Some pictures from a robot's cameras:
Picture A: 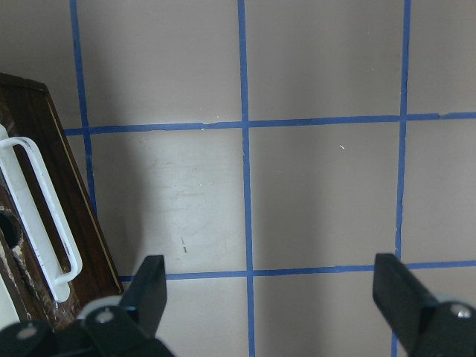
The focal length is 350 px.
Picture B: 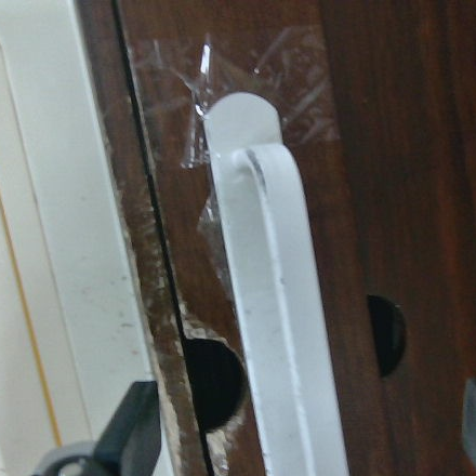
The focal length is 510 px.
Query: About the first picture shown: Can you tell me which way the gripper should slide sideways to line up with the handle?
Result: left
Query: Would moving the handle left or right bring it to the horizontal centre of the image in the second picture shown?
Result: left
